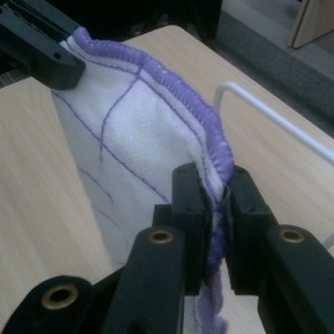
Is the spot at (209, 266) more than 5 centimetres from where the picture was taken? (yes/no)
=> Yes.
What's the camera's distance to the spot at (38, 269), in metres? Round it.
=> 0.36 metres.
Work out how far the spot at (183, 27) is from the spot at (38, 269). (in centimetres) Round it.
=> 149 centimetres.
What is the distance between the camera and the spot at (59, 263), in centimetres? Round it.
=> 36 centimetres.
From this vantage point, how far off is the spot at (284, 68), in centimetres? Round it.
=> 154 centimetres.
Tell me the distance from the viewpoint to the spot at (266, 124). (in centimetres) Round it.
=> 49 centimetres.
